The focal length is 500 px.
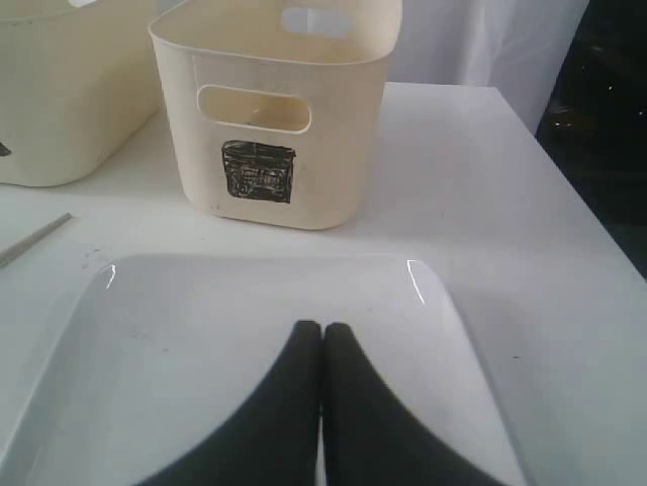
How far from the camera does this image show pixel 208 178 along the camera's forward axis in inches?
16.07

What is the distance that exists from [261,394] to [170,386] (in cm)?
24.1

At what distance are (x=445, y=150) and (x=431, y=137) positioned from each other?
3.5cm

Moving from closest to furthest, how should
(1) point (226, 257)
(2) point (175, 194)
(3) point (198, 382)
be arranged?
(3) point (198, 382) → (1) point (226, 257) → (2) point (175, 194)

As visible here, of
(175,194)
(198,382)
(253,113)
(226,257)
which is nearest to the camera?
(198,382)

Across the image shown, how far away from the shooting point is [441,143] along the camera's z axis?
576 mm

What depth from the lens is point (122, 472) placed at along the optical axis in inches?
10.17

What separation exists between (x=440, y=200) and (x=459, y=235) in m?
0.054

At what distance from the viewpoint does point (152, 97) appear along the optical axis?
0.598 metres

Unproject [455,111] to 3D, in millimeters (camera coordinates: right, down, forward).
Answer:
(173, -145, 647)

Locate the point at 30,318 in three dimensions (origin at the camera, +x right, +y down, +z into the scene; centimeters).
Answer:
(-19.9, 6.5, 34.4)

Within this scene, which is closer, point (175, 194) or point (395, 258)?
point (395, 258)

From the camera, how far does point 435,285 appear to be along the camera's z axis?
0.358 meters

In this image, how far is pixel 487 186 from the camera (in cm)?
50.2

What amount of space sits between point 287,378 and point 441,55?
0.742m

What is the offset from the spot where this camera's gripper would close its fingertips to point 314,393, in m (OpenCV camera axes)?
(-0.001, -0.003, -0.034)

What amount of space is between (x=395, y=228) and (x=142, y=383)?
242mm

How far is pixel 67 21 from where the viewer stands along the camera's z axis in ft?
1.303

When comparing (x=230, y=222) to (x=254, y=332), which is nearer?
(x=254, y=332)

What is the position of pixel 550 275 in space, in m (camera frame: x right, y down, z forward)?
(0.180, 0.041, 0.396)

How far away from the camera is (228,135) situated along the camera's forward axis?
37.2cm

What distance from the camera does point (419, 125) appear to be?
612 millimetres

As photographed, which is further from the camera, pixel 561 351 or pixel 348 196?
pixel 348 196

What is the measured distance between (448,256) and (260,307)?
0.163 meters

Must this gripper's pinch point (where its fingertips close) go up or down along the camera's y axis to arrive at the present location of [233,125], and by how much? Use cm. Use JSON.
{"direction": "up", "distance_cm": 10.4}

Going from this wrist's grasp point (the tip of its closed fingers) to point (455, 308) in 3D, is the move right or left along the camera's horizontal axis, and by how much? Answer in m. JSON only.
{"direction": "right", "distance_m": 0.091}

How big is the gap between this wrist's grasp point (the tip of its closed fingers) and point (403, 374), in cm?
20.6
